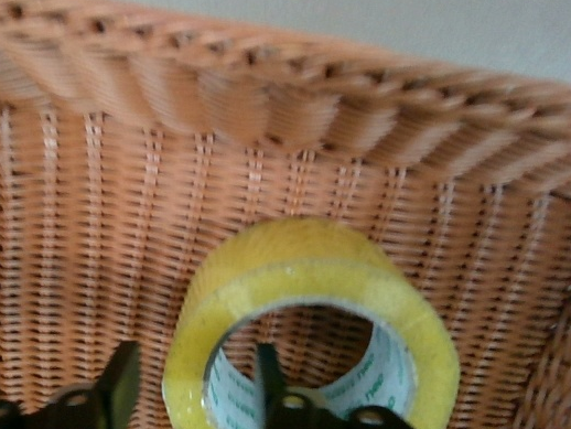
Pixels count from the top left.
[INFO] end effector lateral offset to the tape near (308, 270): right: 1.6 in
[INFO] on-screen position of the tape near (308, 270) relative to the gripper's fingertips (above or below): above
